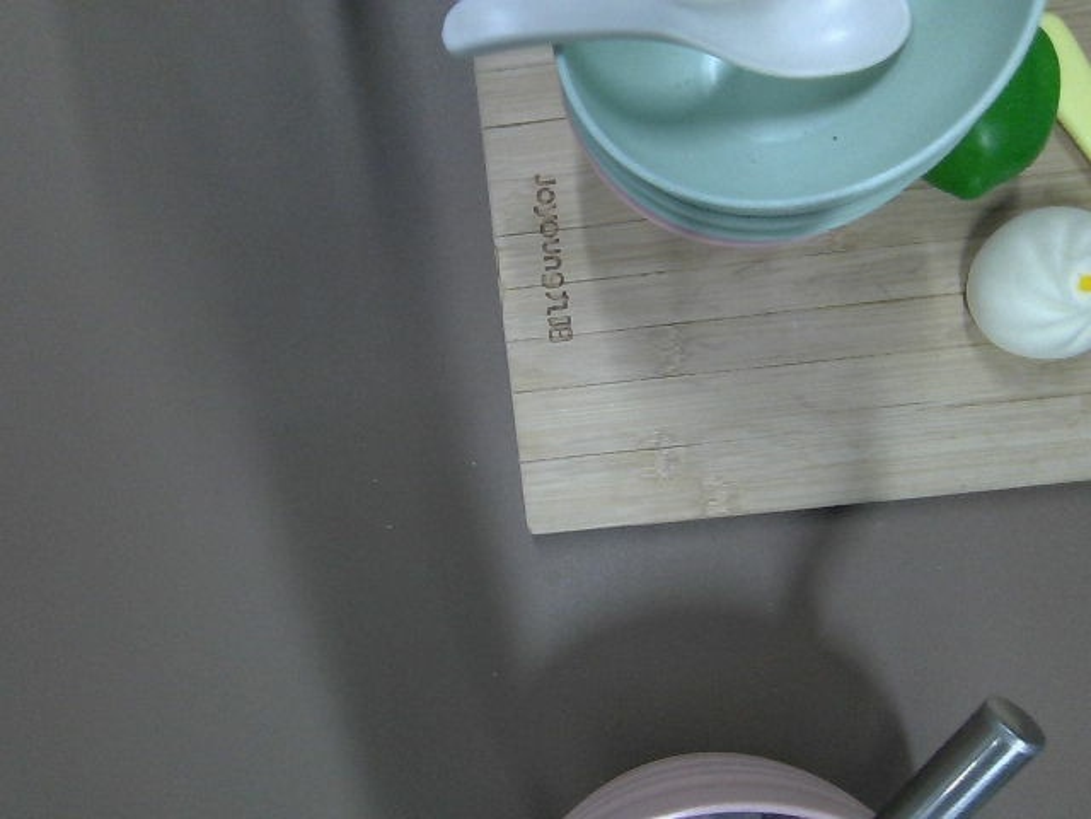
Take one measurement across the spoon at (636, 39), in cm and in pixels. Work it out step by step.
True size ≈ 14.6 cm
Edges: (444, 39), (906, 39)
Size in the image = 906 - 444 = 462 px
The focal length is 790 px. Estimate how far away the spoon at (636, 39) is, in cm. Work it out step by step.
Depth = focal length * true size / size in the image = 790 * 14.6 / 462 = 25.0 cm
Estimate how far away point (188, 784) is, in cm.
38.8
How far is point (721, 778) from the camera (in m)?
0.296
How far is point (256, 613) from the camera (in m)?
0.377
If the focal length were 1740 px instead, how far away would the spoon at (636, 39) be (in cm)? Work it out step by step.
Depth = focal length * true size / size in the image = 1740 * 14.6 / 462 = 55.0 cm
